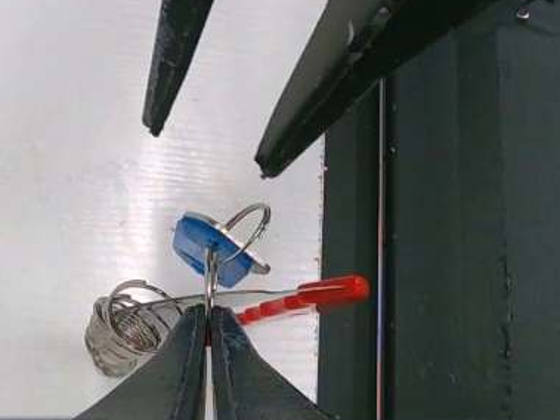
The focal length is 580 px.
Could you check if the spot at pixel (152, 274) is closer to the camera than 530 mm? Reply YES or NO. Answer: YES.
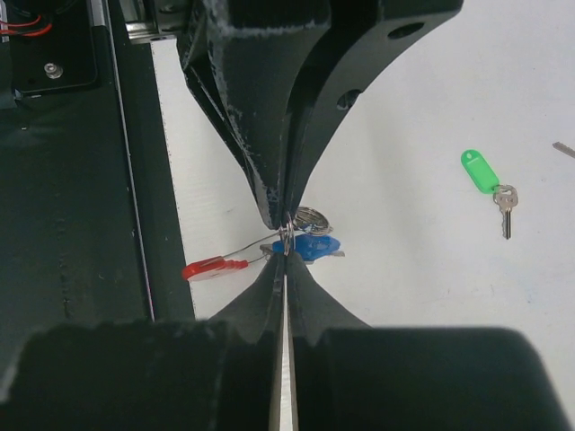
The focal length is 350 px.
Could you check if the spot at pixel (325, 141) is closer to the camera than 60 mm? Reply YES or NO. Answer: NO.
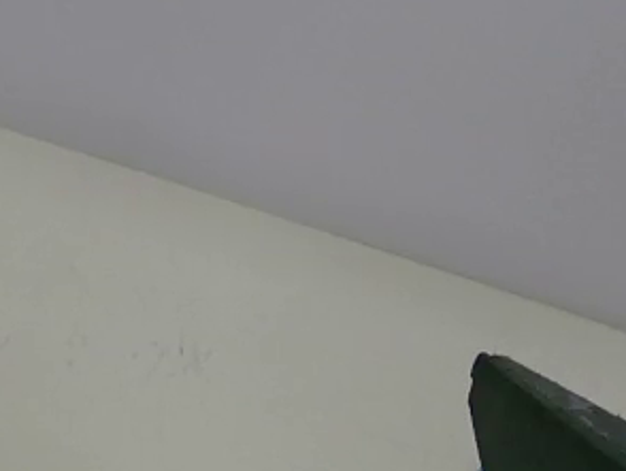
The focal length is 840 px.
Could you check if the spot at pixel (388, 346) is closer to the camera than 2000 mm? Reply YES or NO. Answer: YES.
